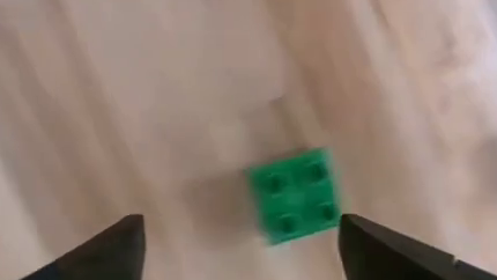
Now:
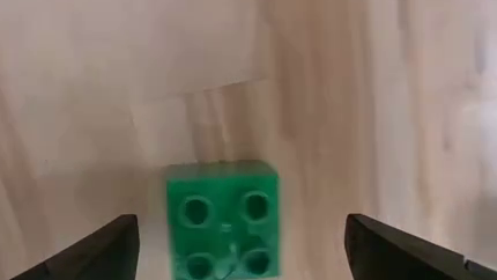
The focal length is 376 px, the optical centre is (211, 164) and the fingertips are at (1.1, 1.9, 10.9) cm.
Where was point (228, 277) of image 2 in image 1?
[309, 225]
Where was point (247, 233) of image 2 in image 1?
[315, 196]
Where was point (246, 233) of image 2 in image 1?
[314, 197]
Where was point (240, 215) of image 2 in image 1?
[307, 184]
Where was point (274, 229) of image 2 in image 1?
[333, 190]
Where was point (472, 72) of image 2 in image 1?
[443, 49]
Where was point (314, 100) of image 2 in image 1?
[335, 96]
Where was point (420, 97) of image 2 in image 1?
[410, 76]
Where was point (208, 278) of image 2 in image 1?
[296, 230]
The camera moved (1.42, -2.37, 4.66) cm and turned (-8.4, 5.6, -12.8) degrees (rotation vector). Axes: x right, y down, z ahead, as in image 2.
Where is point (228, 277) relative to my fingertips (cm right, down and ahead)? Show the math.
In image 1: (309, 225)
Lens distortion: small
Without the rotation = (309, 225) rotated by (8.4, -5.6, 12.8) degrees = (260, 185)
Disparity in y = 185 - 277 = -92 px
Pixels from centre = 185 - 164 = 21 px
Depth = (focal length * move down - pixels from centre * move ahead) / disparity = (376 * (-2.37) - 21 * 4.66) / (-92) = (-891.12 - 97.86) / (-92) = -988.98 / (-92) = 10.7 cm
Right of the camera = (x - centre x) * depth / focal length = (228 - 211) * 10.7 / 376 = 0.5 cm
Down from the camera = (y - centre y) * depth / focal length = (277 - 164) * 10.7 / 376 = 3.2 cm
Offset = (right, down, depth) - fingertips = (0.5, 3.2, 10.7) - (1.1, 1.9, 10.9) = (-0.6, 1.3, -0.2) cm
If I closed now, would that point be between the fingertips? maybe
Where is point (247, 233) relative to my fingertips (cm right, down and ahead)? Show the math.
In image 1: (315, 196)
Lens distortion: small
Without the rotation = (315, 196) rotated by (8.4, -5.6, 12.8) degrees = (273, 159)
Disparity in y = 159 - 233 = -74 px
Pixels from centre = 159 - 164 = -5 px
Depth = (focal length * move down - pixels from centre * move ahead) / disparity = (376 * (-2.37) - (-5) * 4.66) / (-74) = (-891.12 - (-23.3)) / (-74) = -867.82 / (-74) = 11.7 cm
Right of the camera = (x - centre x) * depth / focal length = (247 - 211) * 11.7 / 376 = 1.1 cm
Down from the camera = (y - centre y) * depth / focal length = (233 - 164) * 11.7 / 376 = 2.1 cm
Offset = (right, down, depth) - fingertips = (1.1, 2.1, 11.7) - (1.1, 1.9, 10.9) = (0.0, 0.2, 0.8) cm
If I closed now, would that point be between the fingertips? maybe
